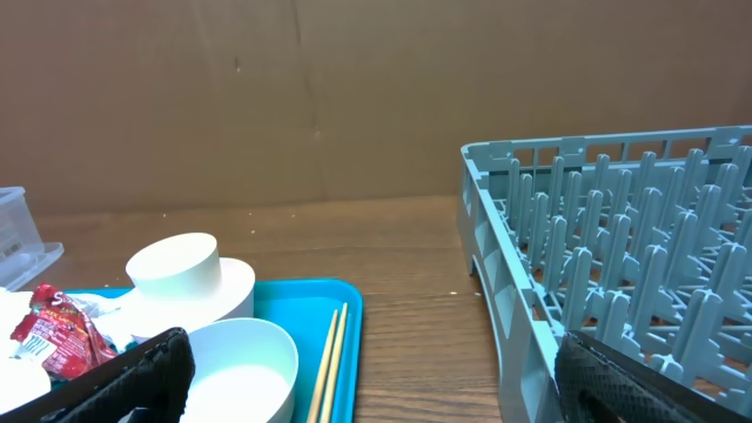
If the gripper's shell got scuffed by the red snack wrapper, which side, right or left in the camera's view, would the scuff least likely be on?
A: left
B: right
B
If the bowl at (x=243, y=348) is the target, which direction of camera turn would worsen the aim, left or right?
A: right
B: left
A
